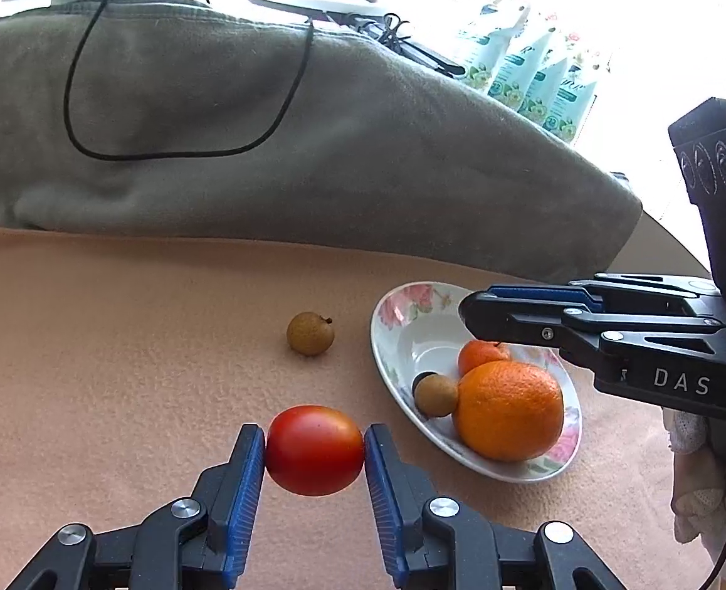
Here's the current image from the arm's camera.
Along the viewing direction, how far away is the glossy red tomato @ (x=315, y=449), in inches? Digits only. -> 4.2
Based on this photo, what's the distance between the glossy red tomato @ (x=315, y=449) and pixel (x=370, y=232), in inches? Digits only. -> 9.7
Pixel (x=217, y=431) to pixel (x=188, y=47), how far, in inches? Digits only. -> 9.4
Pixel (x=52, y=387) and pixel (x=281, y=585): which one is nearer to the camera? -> pixel (x=281, y=585)
